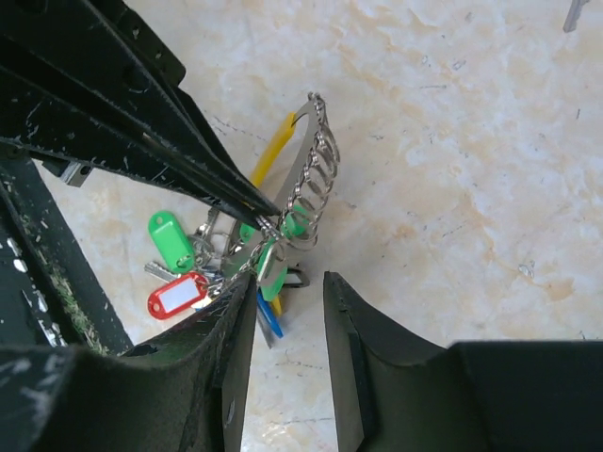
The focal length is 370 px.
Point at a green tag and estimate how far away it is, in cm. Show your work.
Location: (171, 231)
Edges: (156, 213), (187, 271)
Size in pixels = √((187 − 156)² + (271 − 213)²) = 66 px
Actual size ≈ 4.9 cm
Depth = focal length × actual size / size in pixels = 370 × 4.9 / 66 = 27.5 cm
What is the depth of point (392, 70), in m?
0.272
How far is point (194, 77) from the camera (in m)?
0.280
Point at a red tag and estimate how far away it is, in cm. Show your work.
Location: (176, 293)
Edges: (148, 311), (207, 280)
Size in pixels = √((207 − 148)² + (311 − 280)²) = 67 px
Actual size ≈ 4.9 cm
Depth = focal length × actual size / size in pixels = 370 × 4.9 / 67 = 27.1 cm
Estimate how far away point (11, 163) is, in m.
0.297
